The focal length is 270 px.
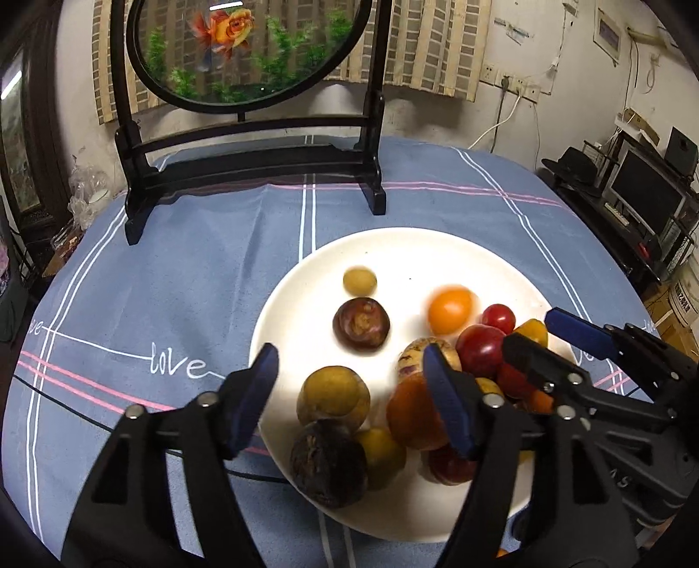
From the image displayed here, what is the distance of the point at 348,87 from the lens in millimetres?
776

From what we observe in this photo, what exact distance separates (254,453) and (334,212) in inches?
10.99

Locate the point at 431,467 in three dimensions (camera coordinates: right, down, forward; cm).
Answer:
(4.9, 11.2, 12.3)

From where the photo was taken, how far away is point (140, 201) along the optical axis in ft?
0.931

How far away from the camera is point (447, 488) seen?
126 mm

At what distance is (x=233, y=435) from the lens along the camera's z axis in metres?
0.064

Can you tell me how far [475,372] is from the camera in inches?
6.43

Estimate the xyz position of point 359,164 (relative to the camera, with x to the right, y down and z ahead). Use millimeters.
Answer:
(15, -157, 353)

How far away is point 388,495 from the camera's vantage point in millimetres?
122

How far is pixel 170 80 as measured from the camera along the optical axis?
206 millimetres

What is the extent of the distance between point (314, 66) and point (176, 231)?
26.2 centimetres

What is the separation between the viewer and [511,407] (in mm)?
67

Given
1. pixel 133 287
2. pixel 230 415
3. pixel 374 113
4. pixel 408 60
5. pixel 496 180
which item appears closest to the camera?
pixel 230 415

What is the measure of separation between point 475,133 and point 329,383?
1154 millimetres

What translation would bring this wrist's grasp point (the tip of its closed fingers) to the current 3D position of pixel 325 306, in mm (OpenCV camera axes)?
(-19, -11, 83)

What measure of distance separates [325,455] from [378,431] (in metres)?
0.040

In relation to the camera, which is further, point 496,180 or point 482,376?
point 496,180

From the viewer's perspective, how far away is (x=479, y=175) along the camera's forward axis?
416 millimetres

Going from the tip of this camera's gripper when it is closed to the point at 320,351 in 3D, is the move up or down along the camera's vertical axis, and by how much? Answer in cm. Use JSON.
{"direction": "down", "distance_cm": 2.0}

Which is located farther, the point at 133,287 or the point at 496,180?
the point at 496,180

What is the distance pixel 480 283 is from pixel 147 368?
1.019ft

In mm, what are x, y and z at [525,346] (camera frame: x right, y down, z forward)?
(89, 35, 111)

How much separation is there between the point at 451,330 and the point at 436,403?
9.7 centimetres

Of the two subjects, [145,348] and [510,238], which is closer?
[145,348]

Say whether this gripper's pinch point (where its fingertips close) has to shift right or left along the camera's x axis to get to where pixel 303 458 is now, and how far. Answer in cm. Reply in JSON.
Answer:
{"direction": "left", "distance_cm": 2.0}

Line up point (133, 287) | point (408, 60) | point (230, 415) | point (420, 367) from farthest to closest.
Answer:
point (408, 60) > point (133, 287) > point (420, 367) > point (230, 415)

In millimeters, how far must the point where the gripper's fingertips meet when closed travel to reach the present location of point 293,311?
79
